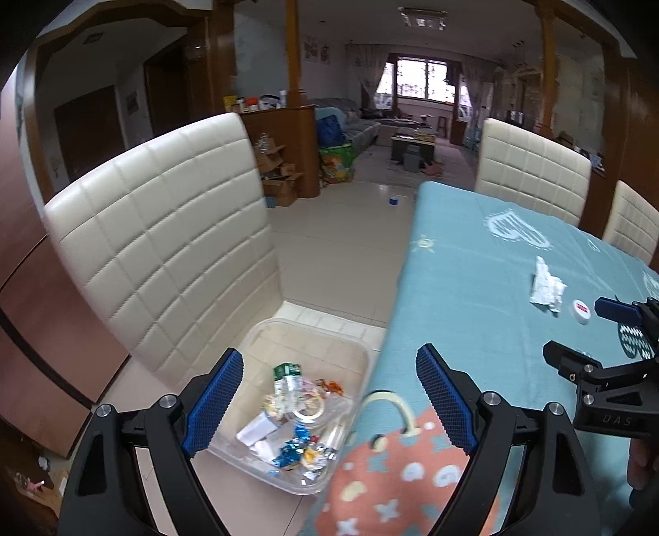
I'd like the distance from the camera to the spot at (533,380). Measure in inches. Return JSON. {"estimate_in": 7.2}
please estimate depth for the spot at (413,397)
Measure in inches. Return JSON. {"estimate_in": 7.6}
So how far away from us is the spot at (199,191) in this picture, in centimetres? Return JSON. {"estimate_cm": 36.2}
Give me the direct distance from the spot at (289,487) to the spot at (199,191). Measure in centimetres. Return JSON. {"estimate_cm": 45.7}
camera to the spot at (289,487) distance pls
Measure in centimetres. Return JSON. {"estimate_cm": 23.4}
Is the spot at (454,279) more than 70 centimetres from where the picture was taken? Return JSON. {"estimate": false}
